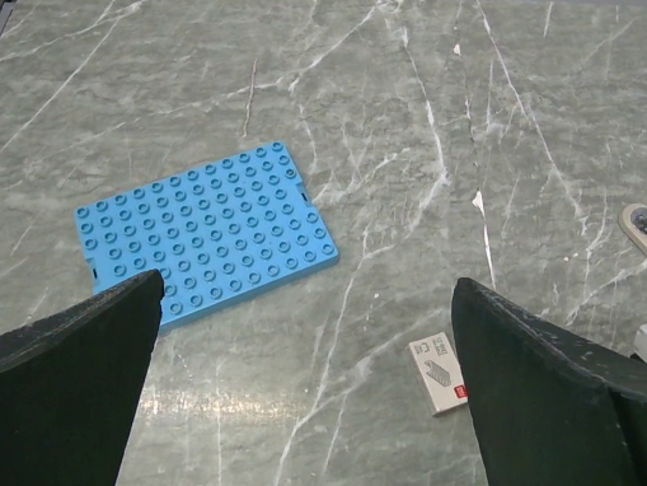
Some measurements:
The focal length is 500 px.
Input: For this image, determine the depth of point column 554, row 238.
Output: approx. 44.5 cm
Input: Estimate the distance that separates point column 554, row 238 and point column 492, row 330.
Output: approx. 37.5 cm
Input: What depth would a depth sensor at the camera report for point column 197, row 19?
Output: approx. 55.4 cm
